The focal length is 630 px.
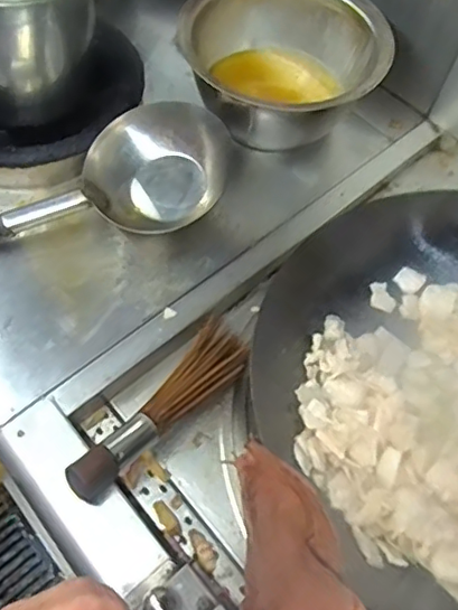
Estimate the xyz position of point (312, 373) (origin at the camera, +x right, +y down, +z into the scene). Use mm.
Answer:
(92, 73, 731)

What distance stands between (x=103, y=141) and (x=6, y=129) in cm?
13.7

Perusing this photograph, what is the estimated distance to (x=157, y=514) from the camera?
2.405ft

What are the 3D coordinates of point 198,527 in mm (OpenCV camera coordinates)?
(-36, 243, 737)

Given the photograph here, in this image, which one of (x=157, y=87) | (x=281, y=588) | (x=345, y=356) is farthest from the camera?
(x=157, y=87)

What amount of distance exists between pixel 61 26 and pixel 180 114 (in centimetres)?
20.0

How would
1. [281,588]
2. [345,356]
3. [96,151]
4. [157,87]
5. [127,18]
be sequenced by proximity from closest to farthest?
[281,588]
[345,356]
[96,151]
[157,87]
[127,18]

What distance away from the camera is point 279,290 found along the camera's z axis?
695 millimetres

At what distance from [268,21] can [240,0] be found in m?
0.060

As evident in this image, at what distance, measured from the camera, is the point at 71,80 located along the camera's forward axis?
2.857 feet

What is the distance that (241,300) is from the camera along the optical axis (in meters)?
0.864

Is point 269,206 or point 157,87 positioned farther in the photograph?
point 157,87

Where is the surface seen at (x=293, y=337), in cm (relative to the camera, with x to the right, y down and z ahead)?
(7.1, 3.4, 72.2)

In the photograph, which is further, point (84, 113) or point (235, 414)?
point (84, 113)

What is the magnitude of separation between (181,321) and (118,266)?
0.367 feet

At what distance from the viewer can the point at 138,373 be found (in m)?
0.788

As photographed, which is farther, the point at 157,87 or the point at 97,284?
the point at 157,87

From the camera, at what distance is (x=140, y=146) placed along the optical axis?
0.878 m

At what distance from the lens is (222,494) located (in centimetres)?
75.0

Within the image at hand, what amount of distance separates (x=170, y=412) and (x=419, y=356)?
0.313 m

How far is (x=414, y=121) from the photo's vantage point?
1.022 m

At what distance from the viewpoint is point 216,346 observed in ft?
2.574

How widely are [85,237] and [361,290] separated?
360mm
